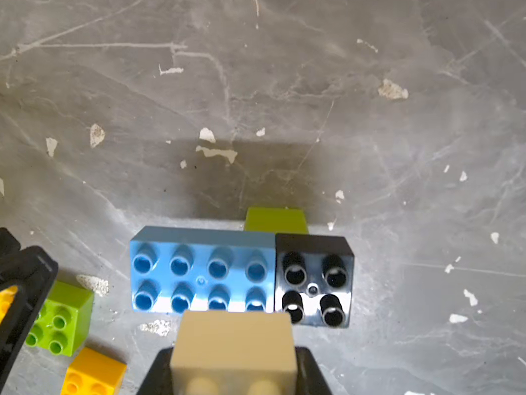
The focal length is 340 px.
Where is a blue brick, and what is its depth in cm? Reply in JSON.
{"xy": [199, 269], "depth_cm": 14.2}
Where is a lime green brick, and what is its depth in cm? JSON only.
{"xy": [59, 330], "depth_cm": 20.6}
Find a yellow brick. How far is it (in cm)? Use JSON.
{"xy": [96, 374], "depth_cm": 21.1}
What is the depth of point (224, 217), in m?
0.202
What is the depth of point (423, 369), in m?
0.204
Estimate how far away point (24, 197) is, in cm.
21.5
